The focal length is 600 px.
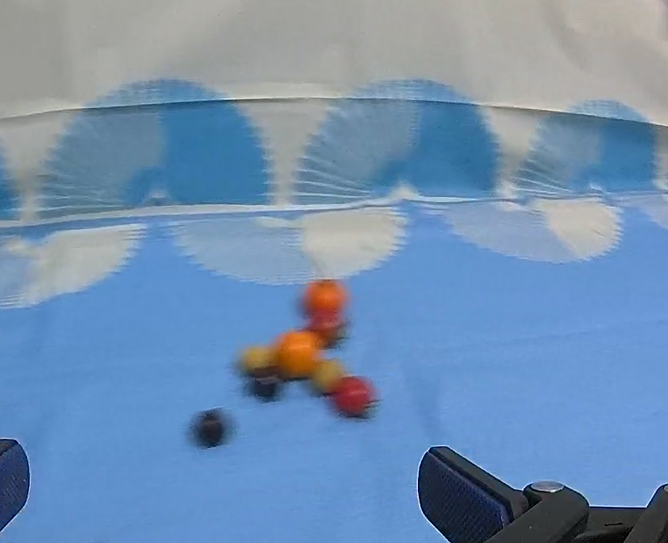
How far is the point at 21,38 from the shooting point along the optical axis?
56.9 cm

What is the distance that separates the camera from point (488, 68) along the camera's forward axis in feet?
2.308

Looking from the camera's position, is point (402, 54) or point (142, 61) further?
point (402, 54)

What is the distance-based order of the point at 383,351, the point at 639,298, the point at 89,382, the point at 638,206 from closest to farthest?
the point at 89,382, the point at 383,351, the point at 639,298, the point at 638,206

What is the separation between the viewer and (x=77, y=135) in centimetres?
61.8

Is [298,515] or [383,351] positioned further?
[383,351]

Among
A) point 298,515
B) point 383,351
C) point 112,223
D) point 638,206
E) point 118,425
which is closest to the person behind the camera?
point 298,515

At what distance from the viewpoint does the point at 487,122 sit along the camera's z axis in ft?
2.364

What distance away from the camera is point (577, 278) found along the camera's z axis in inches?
23.98

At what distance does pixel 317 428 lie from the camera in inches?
16.94

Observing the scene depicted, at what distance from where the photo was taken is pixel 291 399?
455 mm

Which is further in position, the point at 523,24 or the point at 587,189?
the point at 587,189

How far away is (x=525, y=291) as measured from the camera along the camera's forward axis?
1.924 ft

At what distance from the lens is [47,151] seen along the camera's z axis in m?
0.614

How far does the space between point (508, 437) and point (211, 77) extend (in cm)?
47.6

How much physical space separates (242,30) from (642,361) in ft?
1.739

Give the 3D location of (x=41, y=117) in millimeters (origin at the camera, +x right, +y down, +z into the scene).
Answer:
(-318, -177, 601)

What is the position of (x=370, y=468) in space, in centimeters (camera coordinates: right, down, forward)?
(2.8, 13.4, 40.0)

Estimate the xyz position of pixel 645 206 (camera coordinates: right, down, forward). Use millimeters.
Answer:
(435, -93, 757)

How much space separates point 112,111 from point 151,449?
1.285 feet

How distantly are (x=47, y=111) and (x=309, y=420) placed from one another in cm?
44.6

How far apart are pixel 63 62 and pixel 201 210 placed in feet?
0.768

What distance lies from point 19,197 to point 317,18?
0.399 meters
